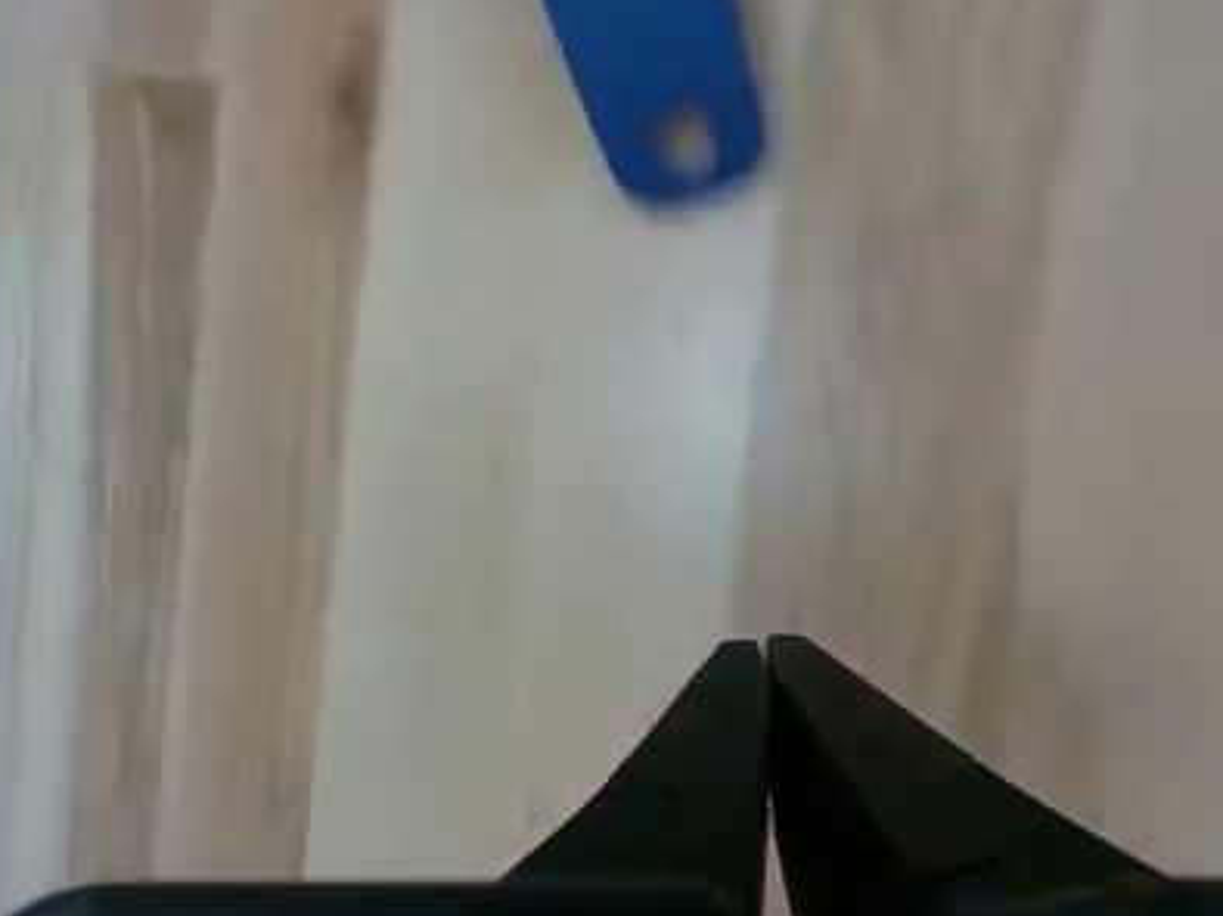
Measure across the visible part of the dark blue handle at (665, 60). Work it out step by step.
Actual size ~ 3.1 cm
Edge pixels: (574, 80), (747, 44)
Size in pixels = sqrt((747 - 574)**2 + (80 - 44)**2) = 177 px
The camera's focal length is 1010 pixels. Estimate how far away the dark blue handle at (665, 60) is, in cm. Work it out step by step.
Distance from the camera = focal length * actual size / size in pixels = 1010 * 3.1 / 177 = 17.7 cm
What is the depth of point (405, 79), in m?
0.202
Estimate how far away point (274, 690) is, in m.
0.223
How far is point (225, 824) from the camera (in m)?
0.230
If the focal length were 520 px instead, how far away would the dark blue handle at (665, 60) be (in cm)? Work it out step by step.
Distance from the camera = focal length * actual size / size in pixels = 520 * 3.1 / 177 = 9.1 cm
